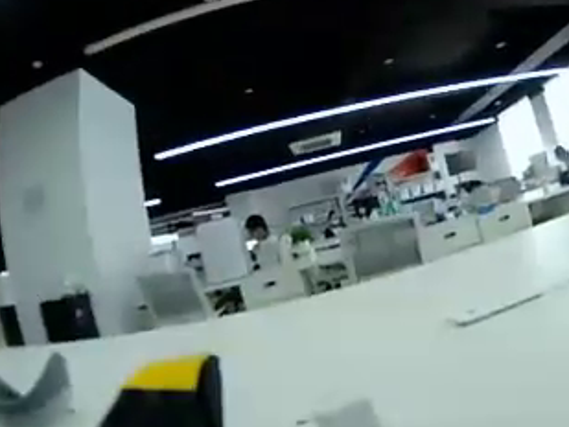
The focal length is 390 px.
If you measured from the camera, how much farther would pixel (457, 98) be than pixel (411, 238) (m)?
Approximately 2.79 m.
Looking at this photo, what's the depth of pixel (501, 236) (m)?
It's about 2.26 m away.
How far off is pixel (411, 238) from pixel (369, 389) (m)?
roughly 1.71 m
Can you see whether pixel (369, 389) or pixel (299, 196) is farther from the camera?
It's pixel (299, 196).
